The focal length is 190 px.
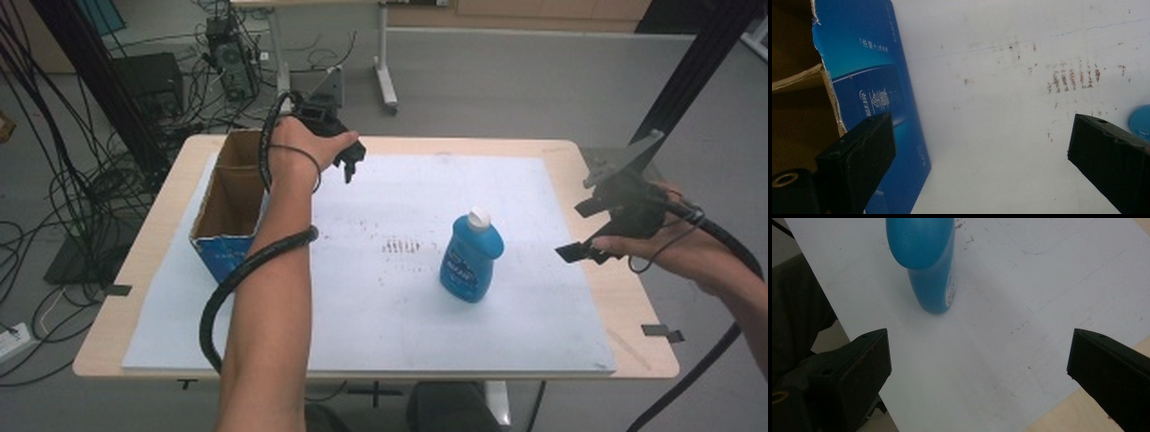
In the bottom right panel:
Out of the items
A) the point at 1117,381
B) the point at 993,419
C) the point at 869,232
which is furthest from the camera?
the point at 869,232

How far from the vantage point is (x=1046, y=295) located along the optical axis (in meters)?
0.302

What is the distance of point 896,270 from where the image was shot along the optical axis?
1.007 ft

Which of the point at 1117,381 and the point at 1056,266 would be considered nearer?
the point at 1117,381

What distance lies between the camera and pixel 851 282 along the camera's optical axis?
0.302 meters

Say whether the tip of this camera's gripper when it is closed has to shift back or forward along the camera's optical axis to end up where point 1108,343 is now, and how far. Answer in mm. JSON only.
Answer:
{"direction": "back", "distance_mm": 37}

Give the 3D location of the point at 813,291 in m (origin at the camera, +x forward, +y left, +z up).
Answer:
(0.442, 0.338, 0.076)

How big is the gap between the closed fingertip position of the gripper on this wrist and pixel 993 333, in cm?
18.0

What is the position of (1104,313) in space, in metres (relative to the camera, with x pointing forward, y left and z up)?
(0.298, -0.224, 0.017)

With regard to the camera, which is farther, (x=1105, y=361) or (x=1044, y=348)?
(x=1044, y=348)

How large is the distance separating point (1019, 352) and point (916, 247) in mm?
207

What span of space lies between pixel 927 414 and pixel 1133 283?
377 mm

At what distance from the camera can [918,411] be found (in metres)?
0.264

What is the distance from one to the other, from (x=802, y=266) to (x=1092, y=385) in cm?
56.0

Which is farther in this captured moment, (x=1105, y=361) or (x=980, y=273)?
(x=980, y=273)

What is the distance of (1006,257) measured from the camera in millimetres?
315

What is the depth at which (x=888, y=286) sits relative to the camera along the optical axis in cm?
30.1

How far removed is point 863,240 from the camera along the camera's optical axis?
12.51 inches

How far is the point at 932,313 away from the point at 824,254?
0.209m

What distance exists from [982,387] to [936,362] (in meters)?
0.074

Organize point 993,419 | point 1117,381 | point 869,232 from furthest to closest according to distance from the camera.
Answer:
point 869,232, point 993,419, point 1117,381

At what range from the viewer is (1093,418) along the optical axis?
280mm

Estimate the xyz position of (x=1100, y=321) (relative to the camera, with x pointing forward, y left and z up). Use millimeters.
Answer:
(295, -214, 4)

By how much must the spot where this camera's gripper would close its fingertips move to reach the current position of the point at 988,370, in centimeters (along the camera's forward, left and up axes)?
(16.4, -3.0, -5.9)

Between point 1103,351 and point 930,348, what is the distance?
0.232 metres

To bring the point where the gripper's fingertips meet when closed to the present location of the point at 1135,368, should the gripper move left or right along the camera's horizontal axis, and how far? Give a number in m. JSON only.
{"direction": "right", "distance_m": 0.047}

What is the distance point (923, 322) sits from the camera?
0.290 m
